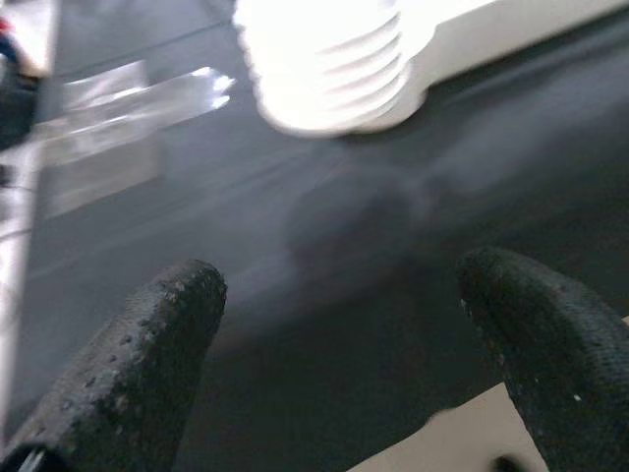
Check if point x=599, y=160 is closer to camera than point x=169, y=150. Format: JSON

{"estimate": true}

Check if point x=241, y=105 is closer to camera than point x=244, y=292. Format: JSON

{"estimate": false}

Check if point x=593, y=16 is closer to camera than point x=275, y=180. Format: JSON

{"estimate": false}

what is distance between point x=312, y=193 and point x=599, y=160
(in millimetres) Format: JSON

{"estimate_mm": 124}

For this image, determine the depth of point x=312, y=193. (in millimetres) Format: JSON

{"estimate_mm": 181}

